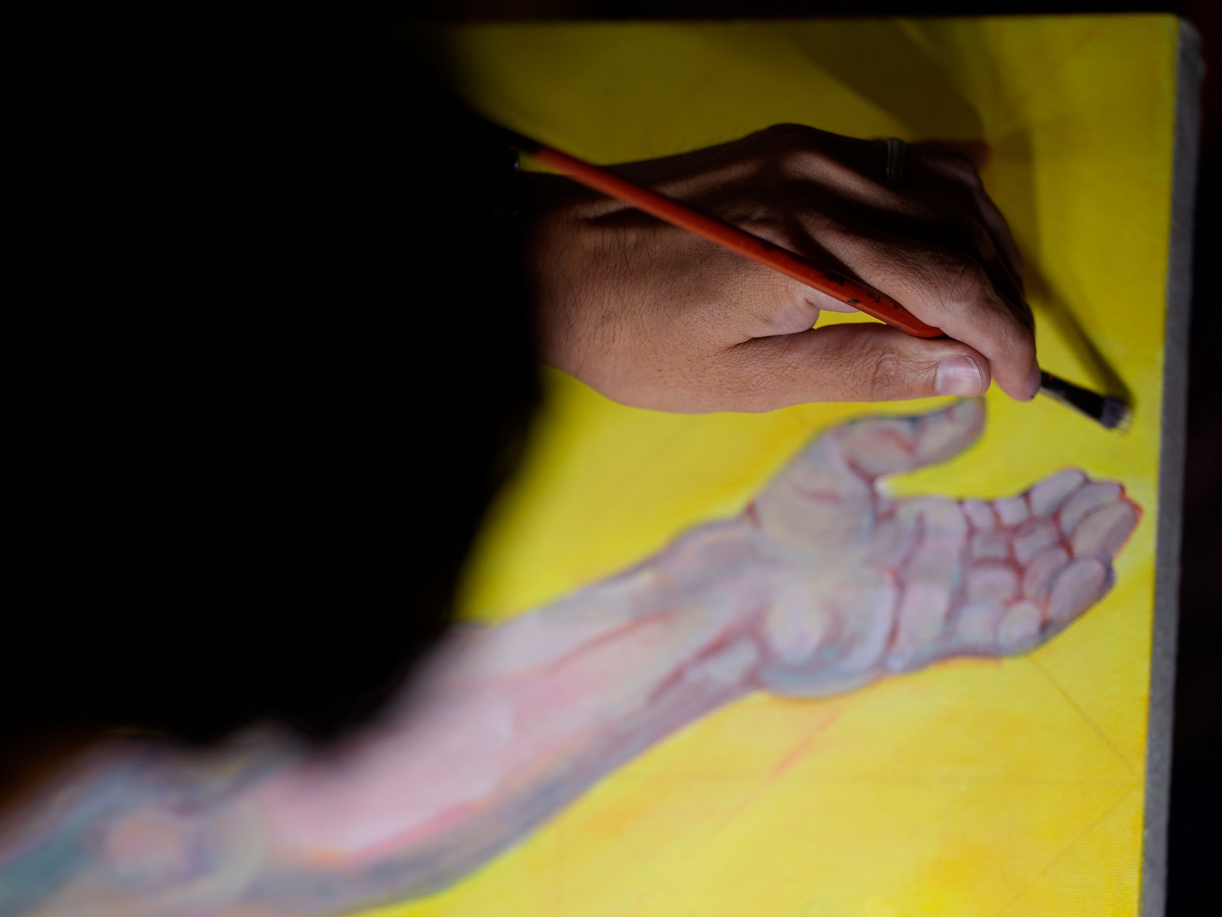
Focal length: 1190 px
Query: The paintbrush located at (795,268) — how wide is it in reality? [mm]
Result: 6 mm
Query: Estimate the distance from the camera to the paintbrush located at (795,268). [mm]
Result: 298 mm
